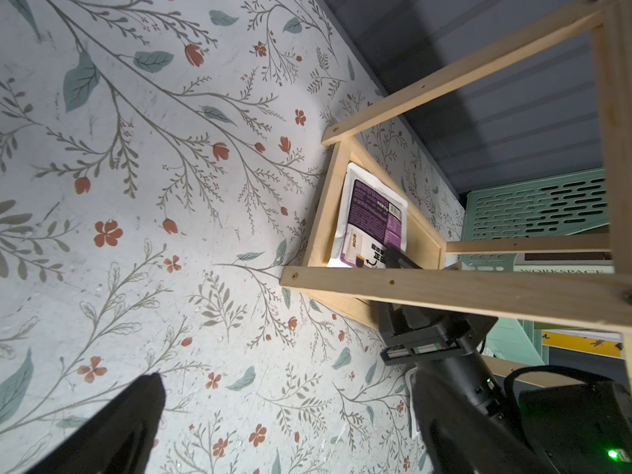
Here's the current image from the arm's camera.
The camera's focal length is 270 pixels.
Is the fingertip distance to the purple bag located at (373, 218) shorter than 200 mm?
Nope.

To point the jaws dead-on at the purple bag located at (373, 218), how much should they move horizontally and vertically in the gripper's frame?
Right 102 mm; down 31 mm.

